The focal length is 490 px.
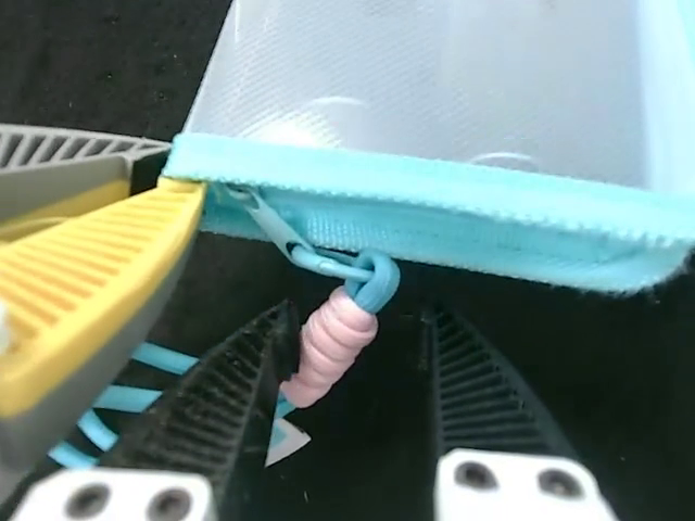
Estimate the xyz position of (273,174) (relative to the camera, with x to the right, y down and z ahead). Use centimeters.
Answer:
(-1.6, -1.9, 11.1)

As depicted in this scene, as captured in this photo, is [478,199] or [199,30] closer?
[478,199]

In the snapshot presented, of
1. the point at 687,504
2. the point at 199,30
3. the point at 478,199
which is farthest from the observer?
the point at 199,30

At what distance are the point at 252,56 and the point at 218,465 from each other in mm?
127

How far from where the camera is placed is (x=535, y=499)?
0.072m

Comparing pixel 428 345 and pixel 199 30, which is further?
pixel 199 30

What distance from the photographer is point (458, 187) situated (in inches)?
4.09

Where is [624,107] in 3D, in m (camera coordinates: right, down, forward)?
(0.082, -0.043, 0.143)

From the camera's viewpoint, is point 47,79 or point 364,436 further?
point 47,79

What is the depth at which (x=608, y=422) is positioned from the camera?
147mm

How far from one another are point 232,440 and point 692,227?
3.80 inches

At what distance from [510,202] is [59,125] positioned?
189mm

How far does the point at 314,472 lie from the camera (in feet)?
0.519

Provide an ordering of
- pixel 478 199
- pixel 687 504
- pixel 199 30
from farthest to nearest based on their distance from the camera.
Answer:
pixel 199 30 > pixel 687 504 > pixel 478 199

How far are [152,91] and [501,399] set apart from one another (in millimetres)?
178

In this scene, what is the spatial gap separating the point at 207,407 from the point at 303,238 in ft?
0.169

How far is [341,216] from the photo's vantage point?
0.121 metres

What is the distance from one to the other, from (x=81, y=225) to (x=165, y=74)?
0.130m

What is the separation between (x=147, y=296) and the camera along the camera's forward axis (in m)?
0.087

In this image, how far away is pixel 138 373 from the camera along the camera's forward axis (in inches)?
6.83

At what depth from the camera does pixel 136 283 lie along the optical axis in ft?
0.276

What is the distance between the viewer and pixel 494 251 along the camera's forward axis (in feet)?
0.387

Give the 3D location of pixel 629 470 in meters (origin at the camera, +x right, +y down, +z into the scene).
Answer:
(0.084, 0.063, 0.144)
